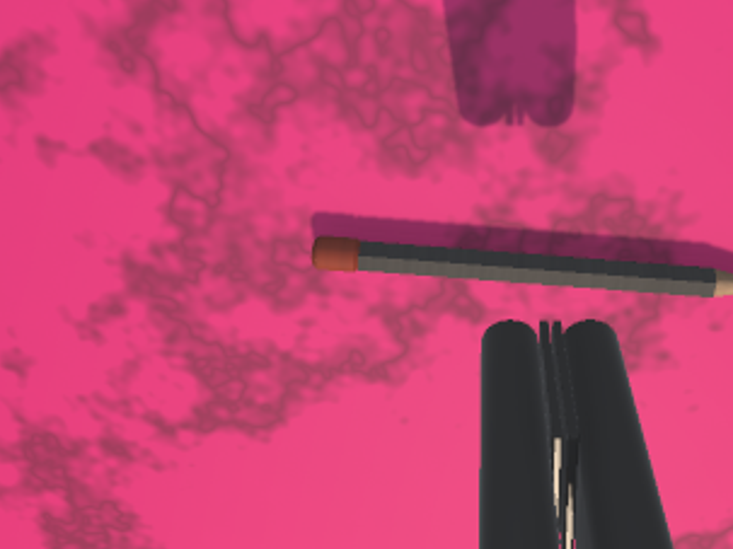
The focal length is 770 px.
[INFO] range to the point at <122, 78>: 16.0 centimeters.
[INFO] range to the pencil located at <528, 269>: 16.2 centimeters.
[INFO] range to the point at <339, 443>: 20.6 centimeters.
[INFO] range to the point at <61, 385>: 20.7 centimeters.
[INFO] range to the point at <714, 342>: 17.3 centimeters.
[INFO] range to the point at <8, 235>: 18.5 centimeters.
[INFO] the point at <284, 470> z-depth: 21.3 centimeters.
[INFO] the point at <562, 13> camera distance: 13.9 centimeters.
